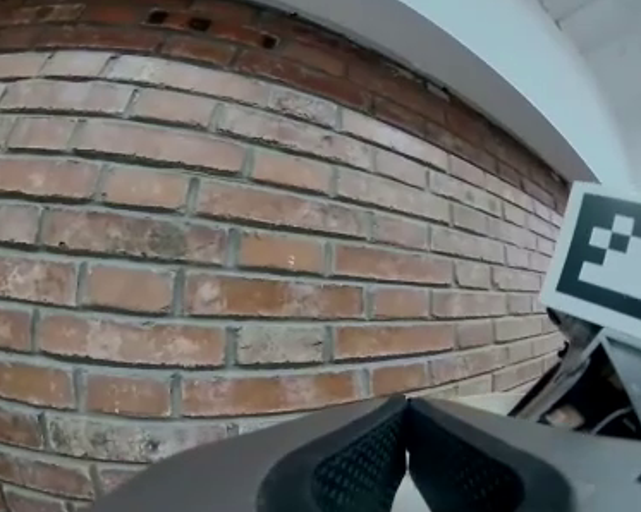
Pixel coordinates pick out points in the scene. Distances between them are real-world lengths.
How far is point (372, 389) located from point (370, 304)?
~12.7 cm
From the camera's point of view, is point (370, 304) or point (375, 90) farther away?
point (375, 90)
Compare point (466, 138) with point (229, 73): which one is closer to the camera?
point (229, 73)
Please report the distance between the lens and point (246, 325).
~32.1 cm
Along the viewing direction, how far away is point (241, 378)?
~30.7 cm
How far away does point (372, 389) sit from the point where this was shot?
~35.2 cm
